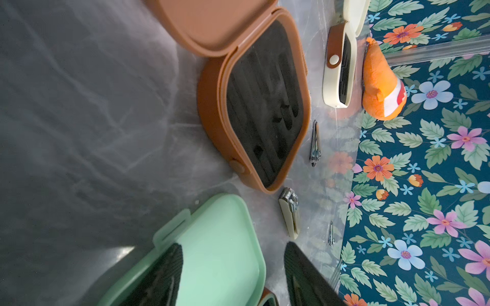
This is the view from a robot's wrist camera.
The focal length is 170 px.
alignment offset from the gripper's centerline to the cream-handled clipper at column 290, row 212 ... Right: 6.2 centimeters, then down: 6.0 centimeters.
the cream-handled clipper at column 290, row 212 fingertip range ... 12.3 centimeters.
